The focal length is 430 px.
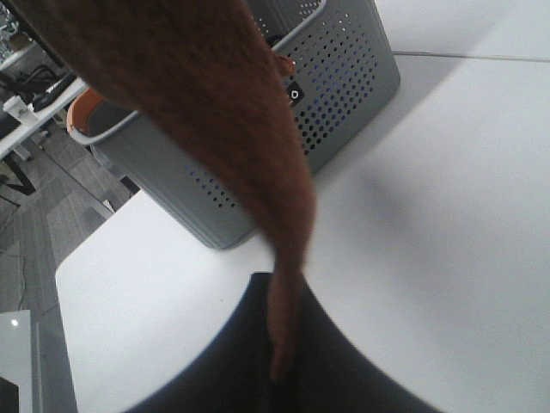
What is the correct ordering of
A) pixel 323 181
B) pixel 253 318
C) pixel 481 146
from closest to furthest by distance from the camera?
pixel 253 318, pixel 481 146, pixel 323 181

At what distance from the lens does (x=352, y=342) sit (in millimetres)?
291

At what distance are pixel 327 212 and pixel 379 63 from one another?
145 mm

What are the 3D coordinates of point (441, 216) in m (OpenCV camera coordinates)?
(0.119, 0.018, 0.309)

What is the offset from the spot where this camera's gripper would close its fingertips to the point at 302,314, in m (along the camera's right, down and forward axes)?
(0.006, -0.005, -0.029)

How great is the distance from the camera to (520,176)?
297mm

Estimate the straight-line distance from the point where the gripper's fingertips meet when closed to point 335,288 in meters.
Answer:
0.21

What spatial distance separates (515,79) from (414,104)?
7.9 cm

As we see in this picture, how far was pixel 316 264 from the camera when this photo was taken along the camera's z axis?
34.2cm

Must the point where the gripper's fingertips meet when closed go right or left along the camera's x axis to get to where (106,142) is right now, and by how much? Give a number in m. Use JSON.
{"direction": "left", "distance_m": 0.130}

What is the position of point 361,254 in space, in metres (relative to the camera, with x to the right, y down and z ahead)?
(0.065, 0.047, 0.326)

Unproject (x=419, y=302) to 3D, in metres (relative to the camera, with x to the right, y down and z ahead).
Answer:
(0.094, 0.072, 0.282)

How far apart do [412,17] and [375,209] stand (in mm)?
246

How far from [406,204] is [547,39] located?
0.595ft

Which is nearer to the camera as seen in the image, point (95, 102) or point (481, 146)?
point (481, 146)

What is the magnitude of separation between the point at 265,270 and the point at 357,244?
88mm

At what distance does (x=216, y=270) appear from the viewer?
1.331 ft

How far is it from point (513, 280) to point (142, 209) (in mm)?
419

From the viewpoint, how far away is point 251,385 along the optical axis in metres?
0.07

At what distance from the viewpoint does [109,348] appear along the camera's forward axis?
41.9 cm

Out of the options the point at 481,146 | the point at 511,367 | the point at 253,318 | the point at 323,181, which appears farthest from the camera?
the point at 323,181

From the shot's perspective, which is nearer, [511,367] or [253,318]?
[253,318]

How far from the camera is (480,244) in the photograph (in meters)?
0.28

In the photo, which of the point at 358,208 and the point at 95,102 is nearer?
the point at 358,208

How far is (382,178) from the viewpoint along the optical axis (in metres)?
0.36

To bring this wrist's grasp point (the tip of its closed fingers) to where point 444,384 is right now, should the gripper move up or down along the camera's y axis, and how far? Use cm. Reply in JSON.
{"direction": "down", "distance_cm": 7.9}

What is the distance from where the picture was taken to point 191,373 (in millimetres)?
70
